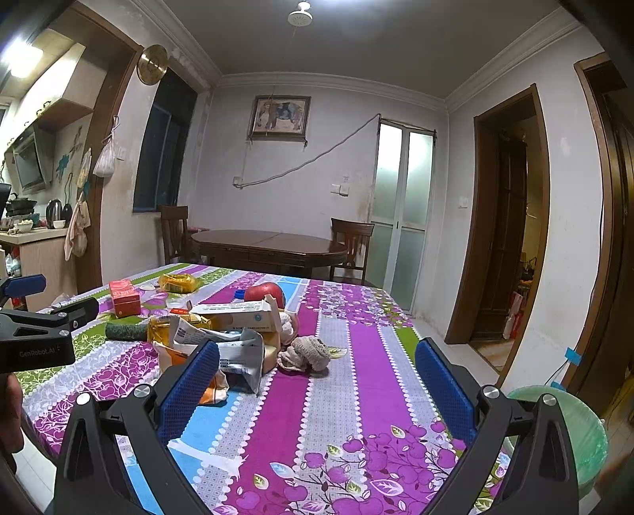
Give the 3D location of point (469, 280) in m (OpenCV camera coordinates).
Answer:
(1.296, 0.082, 1.798)

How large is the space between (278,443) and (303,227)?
2165 millimetres

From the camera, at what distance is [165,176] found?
5.716 ft

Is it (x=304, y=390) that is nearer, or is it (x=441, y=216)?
(x=304, y=390)

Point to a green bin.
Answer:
[575,432]

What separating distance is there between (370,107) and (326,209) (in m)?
1.189

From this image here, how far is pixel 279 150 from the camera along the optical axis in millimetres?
2103

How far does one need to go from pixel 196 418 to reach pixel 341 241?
2.121m

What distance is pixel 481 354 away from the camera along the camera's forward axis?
173.2cm

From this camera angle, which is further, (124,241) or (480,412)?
(124,241)

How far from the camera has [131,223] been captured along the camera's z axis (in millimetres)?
1320

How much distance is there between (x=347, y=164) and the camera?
215.1cm

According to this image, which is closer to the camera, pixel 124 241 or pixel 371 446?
pixel 371 446

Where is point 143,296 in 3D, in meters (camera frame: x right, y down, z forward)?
(-0.367, 0.053, 0.417)

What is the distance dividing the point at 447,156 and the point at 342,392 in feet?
8.749

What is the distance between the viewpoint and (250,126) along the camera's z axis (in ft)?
6.676

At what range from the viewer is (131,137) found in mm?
1074

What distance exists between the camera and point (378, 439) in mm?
178
